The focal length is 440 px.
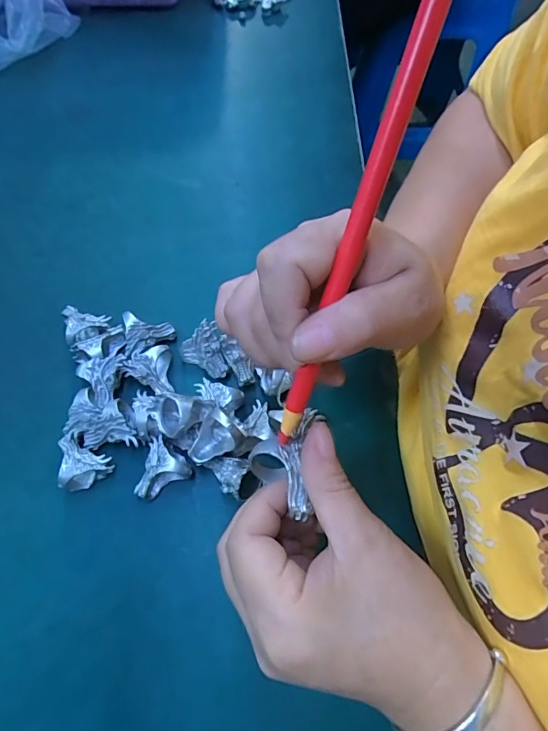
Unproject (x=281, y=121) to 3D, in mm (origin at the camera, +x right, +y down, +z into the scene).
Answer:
(5, -226, 410)

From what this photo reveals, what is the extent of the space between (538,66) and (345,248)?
0.151m

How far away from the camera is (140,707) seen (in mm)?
238

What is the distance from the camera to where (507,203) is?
192 mm

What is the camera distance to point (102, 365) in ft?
0.962

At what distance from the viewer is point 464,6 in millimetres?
848

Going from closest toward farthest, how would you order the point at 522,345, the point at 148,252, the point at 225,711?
the point at 522,345 < the point at 225,711 < the point at 148,252

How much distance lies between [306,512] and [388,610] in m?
0.047

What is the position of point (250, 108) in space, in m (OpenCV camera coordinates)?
(-0.024, -0.241, 0.414)

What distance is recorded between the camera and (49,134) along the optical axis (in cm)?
41.8

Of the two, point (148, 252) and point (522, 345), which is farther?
point (148, 252)

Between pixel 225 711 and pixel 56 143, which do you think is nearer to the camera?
pixel 225 711

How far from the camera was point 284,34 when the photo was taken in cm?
45.1

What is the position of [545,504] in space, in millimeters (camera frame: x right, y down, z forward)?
(99, 51, 169)

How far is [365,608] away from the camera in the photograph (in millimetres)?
159

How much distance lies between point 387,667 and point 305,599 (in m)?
0.035

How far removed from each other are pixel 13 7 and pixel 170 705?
0.585 metres

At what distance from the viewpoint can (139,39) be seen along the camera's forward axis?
1.489 feet

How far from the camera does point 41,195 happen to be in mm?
379

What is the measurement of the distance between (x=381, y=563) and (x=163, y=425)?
15.1 cm

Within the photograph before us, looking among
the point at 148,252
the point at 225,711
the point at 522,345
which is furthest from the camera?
the point at 148,252

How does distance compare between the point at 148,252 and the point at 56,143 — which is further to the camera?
the point at 56,143

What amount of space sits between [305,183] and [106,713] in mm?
399
